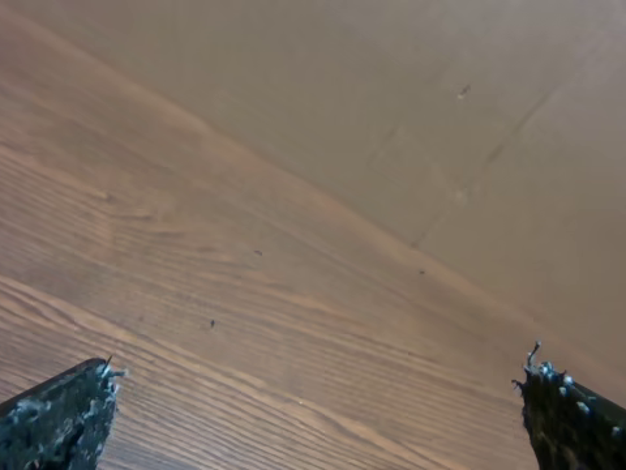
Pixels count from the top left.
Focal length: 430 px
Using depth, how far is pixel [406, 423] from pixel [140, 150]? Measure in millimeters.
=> 370 millimeters.
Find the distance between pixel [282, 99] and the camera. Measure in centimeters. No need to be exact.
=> 58 centimeters.
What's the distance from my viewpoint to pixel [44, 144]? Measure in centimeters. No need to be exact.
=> 37 centimeters.
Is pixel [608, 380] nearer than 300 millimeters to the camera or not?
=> No.
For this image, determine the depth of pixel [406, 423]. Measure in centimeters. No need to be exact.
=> 36 centimeters.
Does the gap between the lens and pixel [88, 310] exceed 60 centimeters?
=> No.
